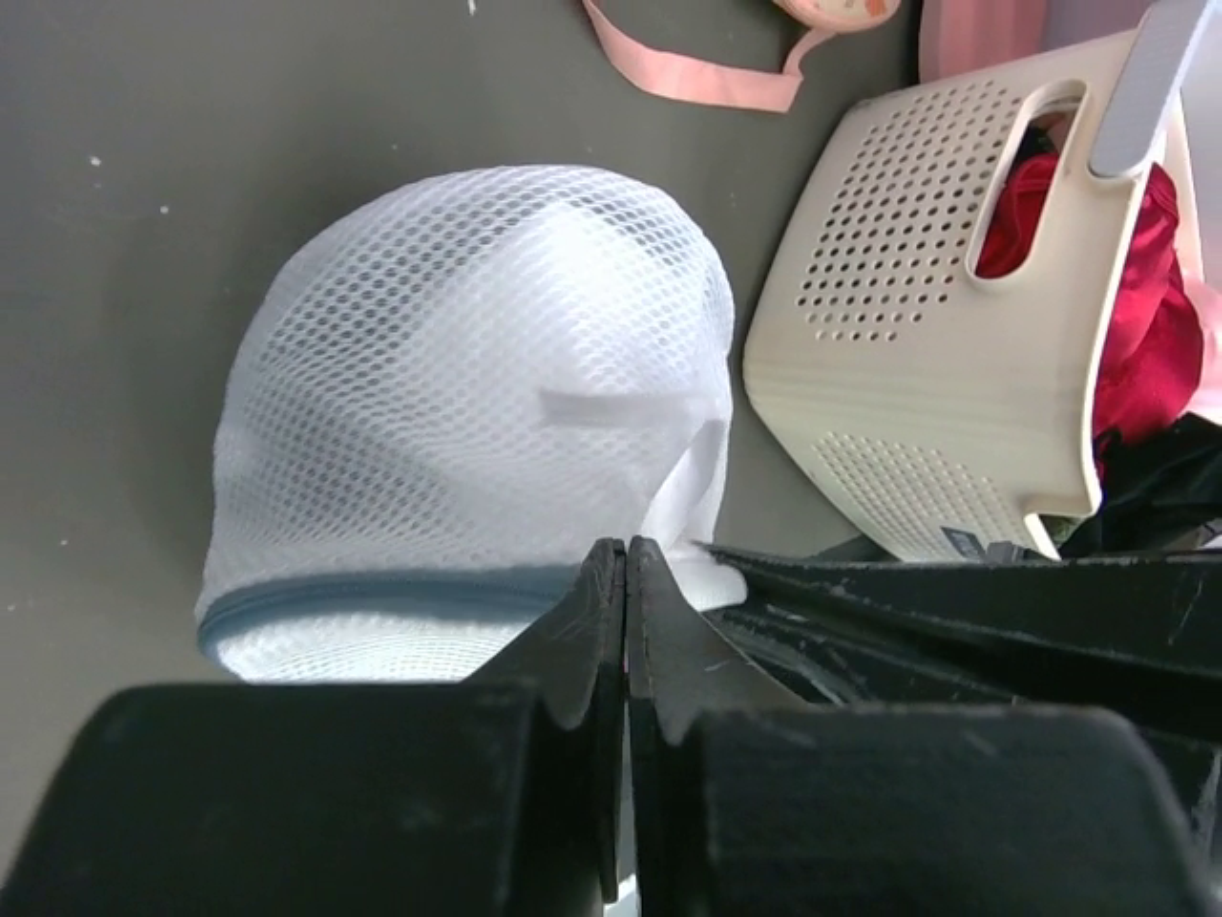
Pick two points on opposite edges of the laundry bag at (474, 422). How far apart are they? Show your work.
True size ≈ 14.4 cm
Opposite edges: (218, 433), (730, 413)
Apparent size = √((730 - 218)² + (433 - 413)²) = 512 px
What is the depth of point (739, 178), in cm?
43.0
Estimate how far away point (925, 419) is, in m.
0.371
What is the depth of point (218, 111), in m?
0.245
